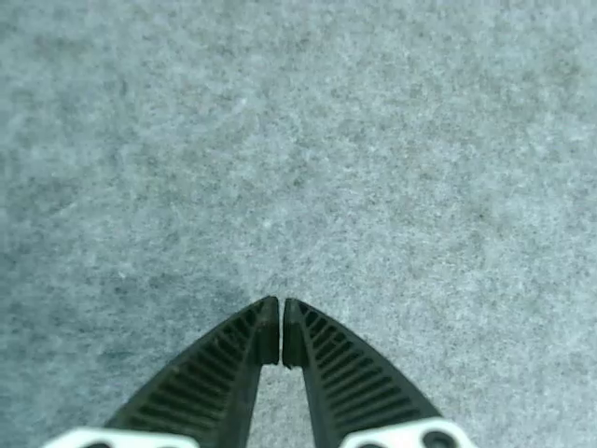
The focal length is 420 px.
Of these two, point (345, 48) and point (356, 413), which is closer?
point (356, 413)

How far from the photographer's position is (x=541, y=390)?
0.558 feet

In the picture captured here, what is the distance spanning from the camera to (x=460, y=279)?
0.563 feet

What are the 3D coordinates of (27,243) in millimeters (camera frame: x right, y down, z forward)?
(-94, 6, 139)

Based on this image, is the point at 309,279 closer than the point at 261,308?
No

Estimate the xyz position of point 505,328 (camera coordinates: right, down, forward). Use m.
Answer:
(0.078, 0.043, 0.172)

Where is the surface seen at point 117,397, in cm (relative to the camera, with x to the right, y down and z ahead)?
(-6.3, 5.6, 13.5)

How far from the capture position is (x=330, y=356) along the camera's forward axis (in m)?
0.10

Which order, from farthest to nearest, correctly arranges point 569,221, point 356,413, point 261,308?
point 569,221 → point 261,308 → point 356,413

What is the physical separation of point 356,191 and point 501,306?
7.6cm

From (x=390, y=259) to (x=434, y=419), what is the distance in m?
0.09

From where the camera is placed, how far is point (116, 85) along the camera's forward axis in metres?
0.16

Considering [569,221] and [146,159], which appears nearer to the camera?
[146,159]

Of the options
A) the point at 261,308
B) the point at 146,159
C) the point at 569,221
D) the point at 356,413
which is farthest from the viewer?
the point at 569,221

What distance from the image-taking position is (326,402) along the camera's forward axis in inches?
3.45

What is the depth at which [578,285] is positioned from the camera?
0.604 ft

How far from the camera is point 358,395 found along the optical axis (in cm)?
8.9

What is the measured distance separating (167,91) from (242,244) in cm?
6.5

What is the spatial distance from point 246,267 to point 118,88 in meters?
0.08

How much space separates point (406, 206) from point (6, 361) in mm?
148

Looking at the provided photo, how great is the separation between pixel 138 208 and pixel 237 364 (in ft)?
0.25

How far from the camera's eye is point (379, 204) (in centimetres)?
17.0

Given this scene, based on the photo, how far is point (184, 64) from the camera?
16.3 cm
